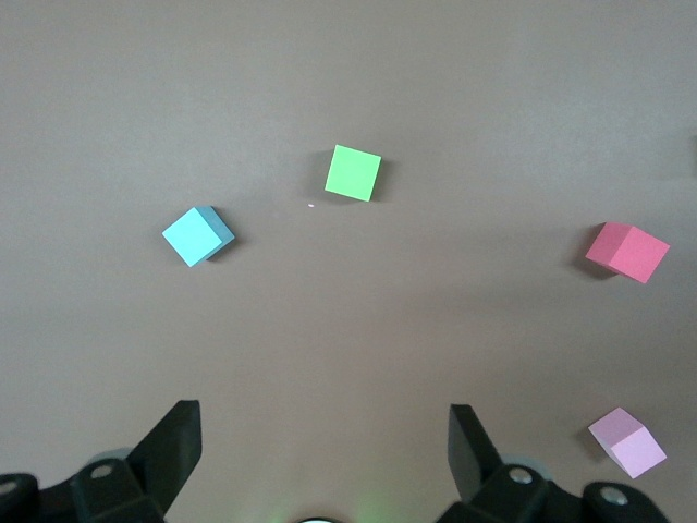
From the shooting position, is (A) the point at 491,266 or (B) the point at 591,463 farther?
(B) the point at 591,463

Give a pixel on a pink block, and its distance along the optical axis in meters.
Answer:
(627, 442), 0.611 meters

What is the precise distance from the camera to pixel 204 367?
2.174 ft

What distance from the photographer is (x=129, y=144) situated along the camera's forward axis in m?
0.605

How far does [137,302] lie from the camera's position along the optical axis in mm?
645

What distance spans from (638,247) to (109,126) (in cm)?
75.6

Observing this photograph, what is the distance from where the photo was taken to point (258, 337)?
653 mm

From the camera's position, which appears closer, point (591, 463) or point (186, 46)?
point (186, 46)

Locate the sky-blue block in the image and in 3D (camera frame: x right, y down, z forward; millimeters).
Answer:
(197, 235), at (-205, -40, 561)

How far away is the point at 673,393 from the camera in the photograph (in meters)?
0.664

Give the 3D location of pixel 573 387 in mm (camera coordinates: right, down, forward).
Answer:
(351, 192, 664)

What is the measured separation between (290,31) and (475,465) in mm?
608

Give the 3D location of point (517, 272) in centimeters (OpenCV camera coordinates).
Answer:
(24.9, 1.0, 63.3)

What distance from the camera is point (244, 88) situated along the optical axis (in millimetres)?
591

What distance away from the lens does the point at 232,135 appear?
602mm

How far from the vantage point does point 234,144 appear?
0.604 m

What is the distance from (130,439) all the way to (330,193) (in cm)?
51.6

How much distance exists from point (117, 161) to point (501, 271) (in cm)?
58.9

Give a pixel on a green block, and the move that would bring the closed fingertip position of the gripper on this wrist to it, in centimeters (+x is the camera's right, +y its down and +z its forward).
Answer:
[353, 172], offset (1.2, -18.4, 38.7)

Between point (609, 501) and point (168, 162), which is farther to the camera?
point (168, 162)

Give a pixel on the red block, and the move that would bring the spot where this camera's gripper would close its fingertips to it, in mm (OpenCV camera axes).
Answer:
[626,251], offset (381, -83, 400)
